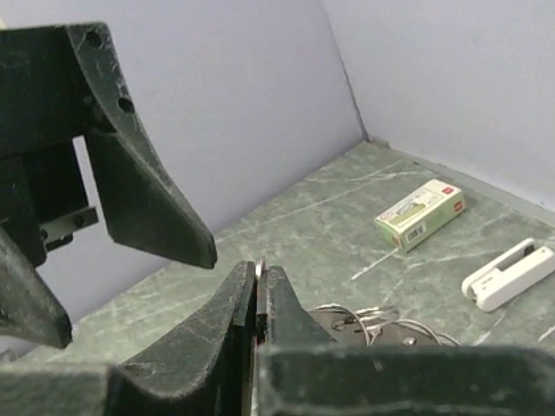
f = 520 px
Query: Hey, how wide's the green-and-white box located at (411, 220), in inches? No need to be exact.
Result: 2
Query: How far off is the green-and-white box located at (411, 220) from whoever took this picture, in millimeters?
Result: 684
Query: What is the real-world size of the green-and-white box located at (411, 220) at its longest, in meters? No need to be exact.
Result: 0.12
